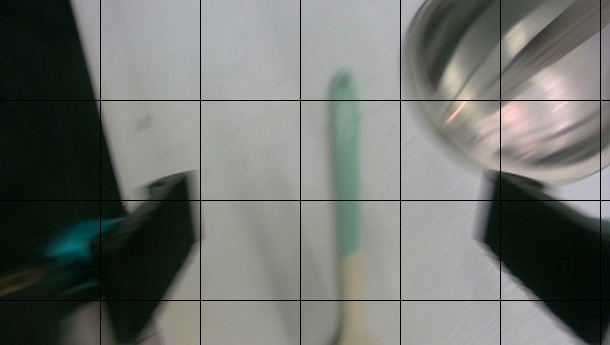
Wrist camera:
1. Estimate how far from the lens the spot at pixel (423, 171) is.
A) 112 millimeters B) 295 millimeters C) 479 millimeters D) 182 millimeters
D
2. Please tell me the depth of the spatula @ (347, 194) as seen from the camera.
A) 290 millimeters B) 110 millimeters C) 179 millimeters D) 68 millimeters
C
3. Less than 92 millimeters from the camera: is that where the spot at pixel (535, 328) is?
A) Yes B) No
B
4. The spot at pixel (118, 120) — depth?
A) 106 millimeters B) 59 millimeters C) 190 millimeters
C
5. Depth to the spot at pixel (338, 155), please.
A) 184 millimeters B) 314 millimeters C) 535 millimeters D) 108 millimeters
A
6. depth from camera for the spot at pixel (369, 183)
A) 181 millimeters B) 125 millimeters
A
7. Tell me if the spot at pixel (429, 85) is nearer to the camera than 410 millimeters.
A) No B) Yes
B
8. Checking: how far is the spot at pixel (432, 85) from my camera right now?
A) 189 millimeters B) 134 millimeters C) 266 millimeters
A
